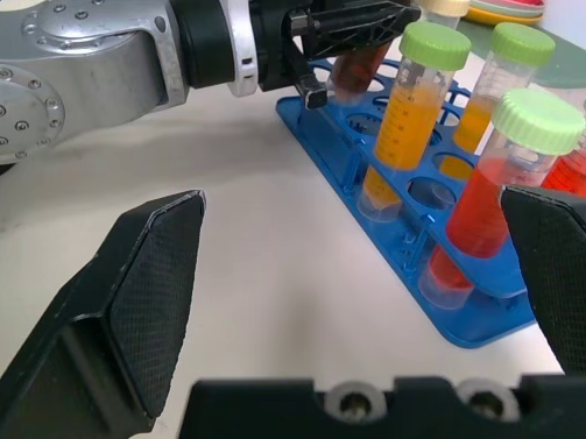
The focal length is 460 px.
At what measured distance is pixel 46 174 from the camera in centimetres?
27.2

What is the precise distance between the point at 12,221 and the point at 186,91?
0.113 meters

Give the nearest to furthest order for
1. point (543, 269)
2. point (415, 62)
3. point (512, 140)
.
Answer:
1. point (543, 269)
2. point (512, 140)
3. point (415, 62)

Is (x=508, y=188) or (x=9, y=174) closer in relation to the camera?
(x=508, y=188)

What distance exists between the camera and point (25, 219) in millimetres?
245

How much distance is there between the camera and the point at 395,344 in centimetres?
22.2

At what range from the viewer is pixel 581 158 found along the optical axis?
206 millimetres

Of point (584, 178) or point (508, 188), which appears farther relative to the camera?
point (584, 178)

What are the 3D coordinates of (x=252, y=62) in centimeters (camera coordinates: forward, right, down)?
(22.3, -1.9, -7.6)

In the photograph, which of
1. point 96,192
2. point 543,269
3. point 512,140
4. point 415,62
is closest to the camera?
point 543,269

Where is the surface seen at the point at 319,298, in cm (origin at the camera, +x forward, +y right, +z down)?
(23.6, 1.4, 4.0)

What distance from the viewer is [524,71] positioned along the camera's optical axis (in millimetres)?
236

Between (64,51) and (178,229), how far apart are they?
0.135m

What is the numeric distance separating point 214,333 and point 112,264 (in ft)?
0.487

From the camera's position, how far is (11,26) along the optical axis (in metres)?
0.187

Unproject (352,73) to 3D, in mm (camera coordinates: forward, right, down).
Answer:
(277, 36, -88)

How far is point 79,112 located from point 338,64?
15.0cm

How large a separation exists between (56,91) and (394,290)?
18.4cm

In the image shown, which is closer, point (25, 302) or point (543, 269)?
point (543, 269)

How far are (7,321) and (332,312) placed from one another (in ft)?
0.473

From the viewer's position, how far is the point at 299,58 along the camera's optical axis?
22.9 cm

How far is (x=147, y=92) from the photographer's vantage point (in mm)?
214

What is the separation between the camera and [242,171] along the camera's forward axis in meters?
0.301
